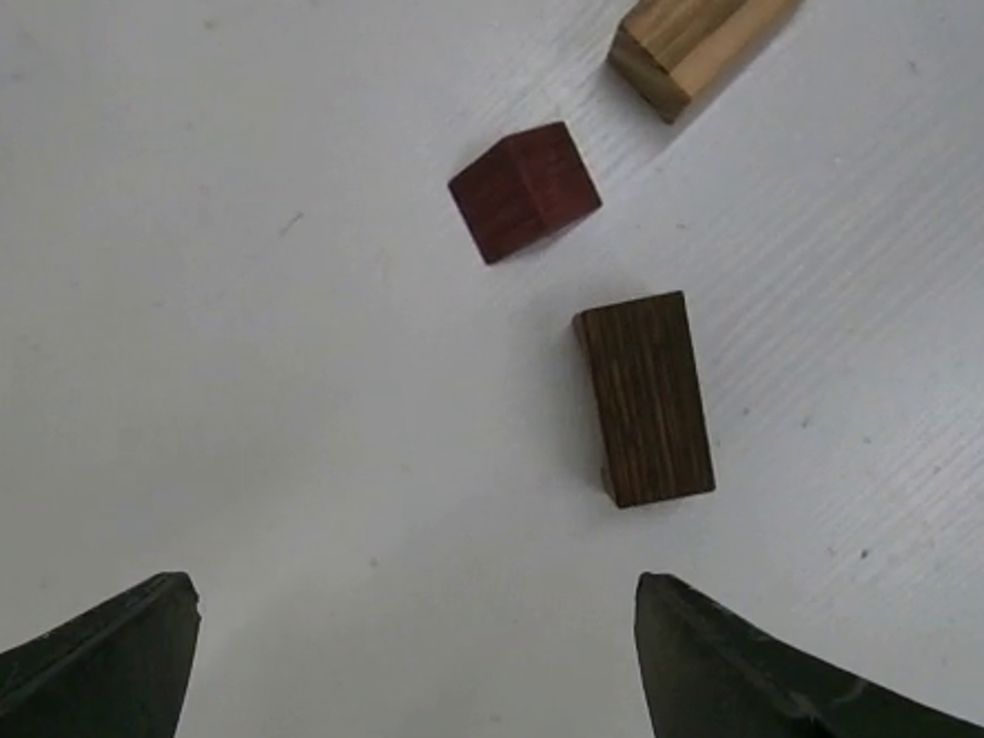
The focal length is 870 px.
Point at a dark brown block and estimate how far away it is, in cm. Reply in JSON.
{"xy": [646, 395], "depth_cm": 25.3}
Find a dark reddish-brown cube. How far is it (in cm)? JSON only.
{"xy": [524, 191], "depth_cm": 25.5}
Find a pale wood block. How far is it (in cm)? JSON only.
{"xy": [716, 21], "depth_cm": 23.5}
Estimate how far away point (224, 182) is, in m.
0.277
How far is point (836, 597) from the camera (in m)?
0.288
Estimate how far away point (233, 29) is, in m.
0.269
